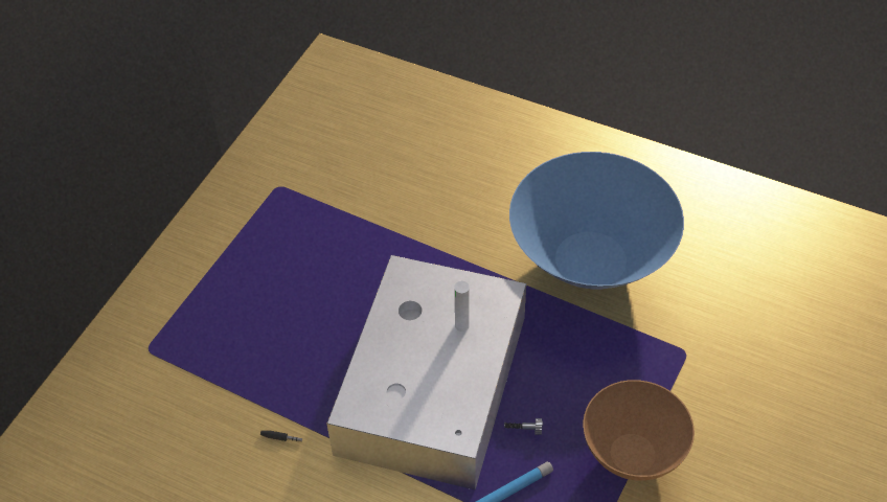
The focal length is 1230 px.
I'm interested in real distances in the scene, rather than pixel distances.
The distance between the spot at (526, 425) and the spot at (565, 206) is 23 cm.
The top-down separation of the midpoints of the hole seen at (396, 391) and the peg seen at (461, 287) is 9 cm.
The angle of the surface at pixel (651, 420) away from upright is 36 degrees.
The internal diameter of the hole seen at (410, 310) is 2 cm.
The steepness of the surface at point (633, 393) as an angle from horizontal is 67 degrees.
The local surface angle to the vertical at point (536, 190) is 33 degrees.
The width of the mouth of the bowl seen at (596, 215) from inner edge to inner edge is 16 cm.
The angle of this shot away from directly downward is 38 degrees.
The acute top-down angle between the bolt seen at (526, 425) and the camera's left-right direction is 3 degrees.
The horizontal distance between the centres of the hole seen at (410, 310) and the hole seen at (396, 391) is 8 cm.
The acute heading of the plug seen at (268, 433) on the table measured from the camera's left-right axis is 12 degrees.
